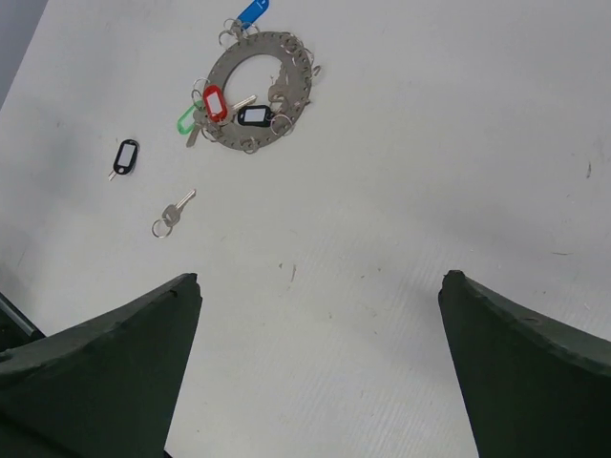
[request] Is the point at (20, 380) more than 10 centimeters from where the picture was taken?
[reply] No.
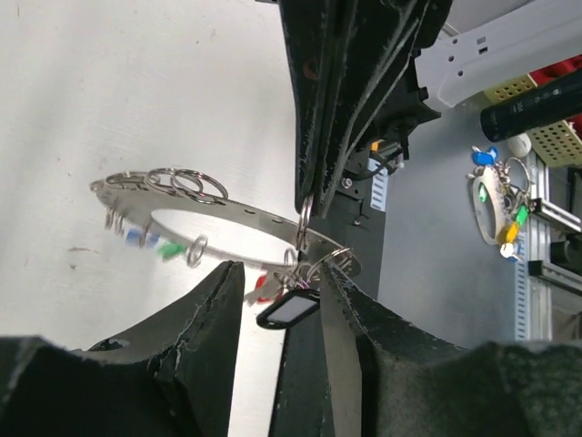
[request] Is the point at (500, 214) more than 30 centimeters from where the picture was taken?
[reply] Yes.
